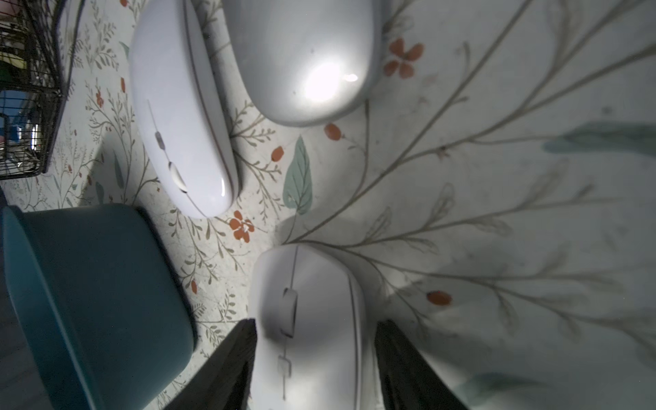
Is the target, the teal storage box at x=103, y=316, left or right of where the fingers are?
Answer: Looks like left.
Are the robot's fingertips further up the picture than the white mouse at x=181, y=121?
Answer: No.
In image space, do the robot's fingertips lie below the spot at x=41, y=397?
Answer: No.
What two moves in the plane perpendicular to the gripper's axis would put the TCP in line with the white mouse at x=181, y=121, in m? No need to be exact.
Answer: In gripper coordinates, pointing the fingers straight at the white mouse at x=181, y=121 calls for a shift of 0.07 meters to the left and 0.07 meters up.
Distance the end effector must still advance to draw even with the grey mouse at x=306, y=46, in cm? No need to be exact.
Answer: Something like 2 centimeters.
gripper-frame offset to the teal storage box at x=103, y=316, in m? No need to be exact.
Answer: Go 0.13 meters to the left, 0.03 meters down and 0.03 meters forward.
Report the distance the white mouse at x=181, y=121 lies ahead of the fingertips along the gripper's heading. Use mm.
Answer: The white mouse at x=181, y=121 is 49 millimeters ahead.
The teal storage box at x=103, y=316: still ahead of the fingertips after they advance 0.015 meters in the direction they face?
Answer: Yes
